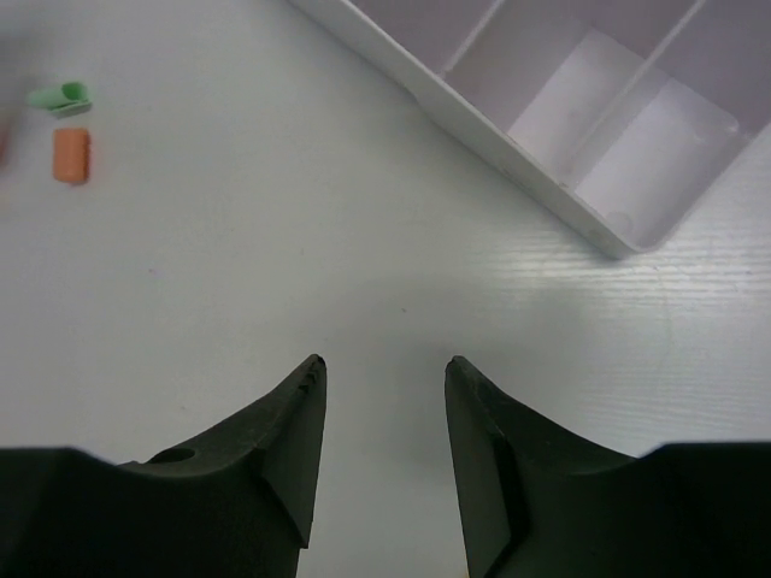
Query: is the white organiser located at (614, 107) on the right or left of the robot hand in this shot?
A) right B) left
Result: A
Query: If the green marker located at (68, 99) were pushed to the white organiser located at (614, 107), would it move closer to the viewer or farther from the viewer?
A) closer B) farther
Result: A
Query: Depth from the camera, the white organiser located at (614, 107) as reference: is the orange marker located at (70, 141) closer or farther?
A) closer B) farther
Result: B
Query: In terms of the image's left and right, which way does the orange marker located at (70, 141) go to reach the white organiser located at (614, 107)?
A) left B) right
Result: B
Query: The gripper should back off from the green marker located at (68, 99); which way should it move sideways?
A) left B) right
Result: B
